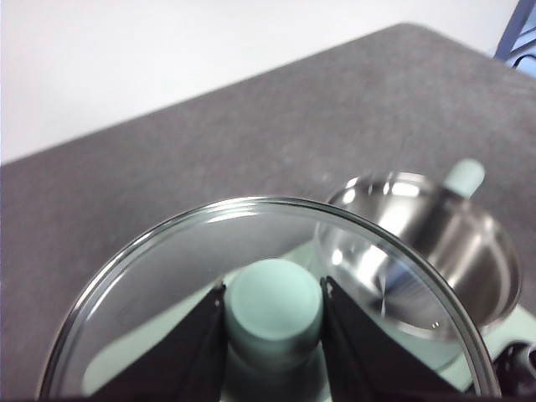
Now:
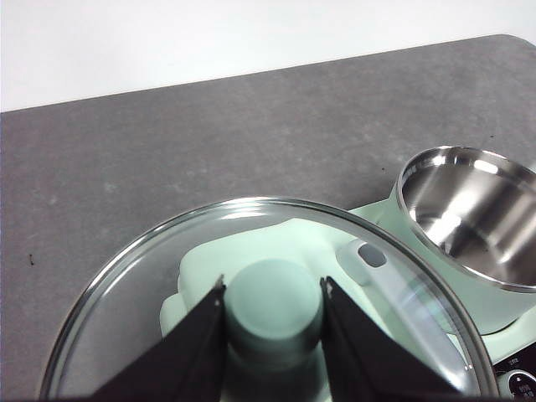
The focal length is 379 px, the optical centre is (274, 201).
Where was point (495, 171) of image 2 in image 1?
[416, 192]
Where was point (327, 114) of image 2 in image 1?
[241, 143]
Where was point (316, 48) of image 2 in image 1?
[218, 72]
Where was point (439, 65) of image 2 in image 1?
[346, 67]
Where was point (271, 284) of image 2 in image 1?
moved
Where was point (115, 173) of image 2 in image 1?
[4, 268]
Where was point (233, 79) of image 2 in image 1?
[132, 122]
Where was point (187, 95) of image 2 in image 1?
[81, 150]
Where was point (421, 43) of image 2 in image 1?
[325, 47]
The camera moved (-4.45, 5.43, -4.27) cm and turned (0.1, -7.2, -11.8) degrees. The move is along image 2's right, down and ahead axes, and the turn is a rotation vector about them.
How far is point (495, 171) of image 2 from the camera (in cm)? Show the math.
Same point in image 1: (416, 192)
Lens distortion: small
With the camera's turn undone = (416, 192) rotated by (-0.1, 7.2, 11.8) degrees = (472, 228)
Shift in y = 228 - 171 = 57 px
Pixels from centre = 228 - 201 = 27 px
Depth = (focal length · move down - pixels from centre · move ahead) / shift = (379 · 5.43 - 27 · (-4.27)) / 57 = (2057.97 - (-115.29)) / 57 = 2173.26 / 57 = 38.1 cm
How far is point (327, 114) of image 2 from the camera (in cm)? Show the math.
Same point in image 1: (241, 143)
Lens distortion: small
With the camera's turn undone = (241, 143) rotated by (-0.1, 7.2, 11.8) degrees = (301, 143)
Shift in y = 143 - 114 = 29 px
Pixels from centre = 143 - 201 = -58 px
Depth = (focal length · move down - pixels from centre · move ahead) / shift = (379 · 5.43 - (-58) · (-4.27)) / 29 = (2057.97 - 247.66) / 29 = 1810.31 / 29 = 62.4 cm
